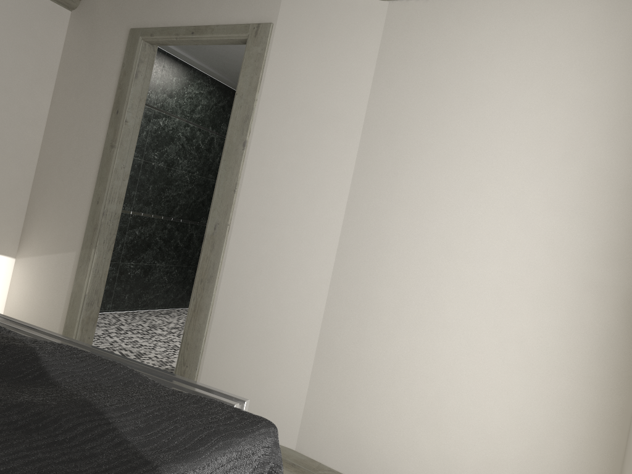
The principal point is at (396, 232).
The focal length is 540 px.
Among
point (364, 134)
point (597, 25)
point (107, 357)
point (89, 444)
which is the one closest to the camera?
point (89, 444)

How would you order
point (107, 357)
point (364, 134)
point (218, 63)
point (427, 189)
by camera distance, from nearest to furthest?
point (107, 357) < point (427, 189) < point (364, 134) < point (218, 63)

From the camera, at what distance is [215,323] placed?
3.38 m

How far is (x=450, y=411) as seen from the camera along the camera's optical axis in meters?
2.70

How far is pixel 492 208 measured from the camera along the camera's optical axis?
272 cm

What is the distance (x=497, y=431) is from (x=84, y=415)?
6.29ft

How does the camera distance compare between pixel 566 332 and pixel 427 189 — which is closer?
pixel 566 332

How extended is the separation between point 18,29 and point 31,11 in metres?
0.20

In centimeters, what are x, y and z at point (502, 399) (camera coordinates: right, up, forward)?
(50, -79, 258)

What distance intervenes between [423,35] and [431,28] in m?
0.06

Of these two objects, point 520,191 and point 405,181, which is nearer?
point 520,191

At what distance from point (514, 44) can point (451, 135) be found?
0.56 meters

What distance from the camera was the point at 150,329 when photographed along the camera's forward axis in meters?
5.24

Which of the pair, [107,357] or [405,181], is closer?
[107,357]

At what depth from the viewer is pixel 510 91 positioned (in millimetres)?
2750

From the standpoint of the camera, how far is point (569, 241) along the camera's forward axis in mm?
2518

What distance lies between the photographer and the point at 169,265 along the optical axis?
6289 mm

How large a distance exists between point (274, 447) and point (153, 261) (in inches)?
210

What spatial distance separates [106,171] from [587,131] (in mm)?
3468

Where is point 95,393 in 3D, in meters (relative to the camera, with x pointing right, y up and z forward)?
(-0.72, -0.38, 1.29)

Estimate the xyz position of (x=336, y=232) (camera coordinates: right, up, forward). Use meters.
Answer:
(-0.36, 0.00, 3.16)

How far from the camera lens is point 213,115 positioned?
21.4 ft

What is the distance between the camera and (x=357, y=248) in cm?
308
